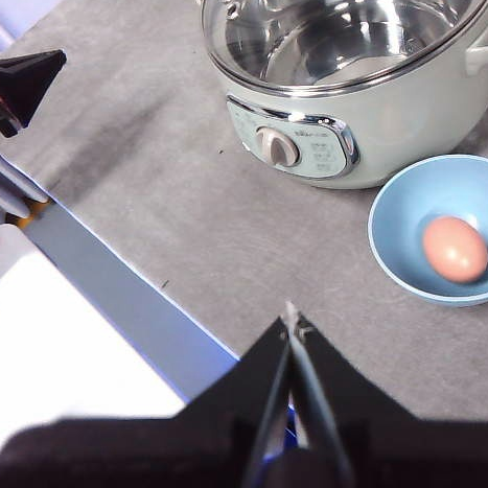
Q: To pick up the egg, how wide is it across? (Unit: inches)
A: Roughly 2.2 in
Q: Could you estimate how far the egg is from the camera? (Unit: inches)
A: Roughly 13.7 in
